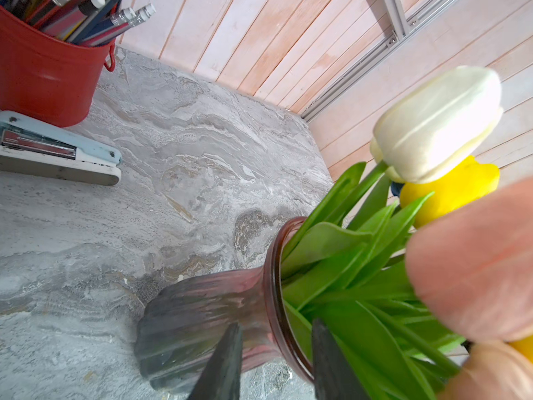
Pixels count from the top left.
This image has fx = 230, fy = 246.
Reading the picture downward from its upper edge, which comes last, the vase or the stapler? The vase.
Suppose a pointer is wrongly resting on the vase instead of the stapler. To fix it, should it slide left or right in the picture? Left.
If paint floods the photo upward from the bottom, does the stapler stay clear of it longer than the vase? Yes.
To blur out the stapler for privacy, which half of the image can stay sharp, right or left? Right.
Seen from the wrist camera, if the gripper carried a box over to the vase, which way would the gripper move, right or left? Left.
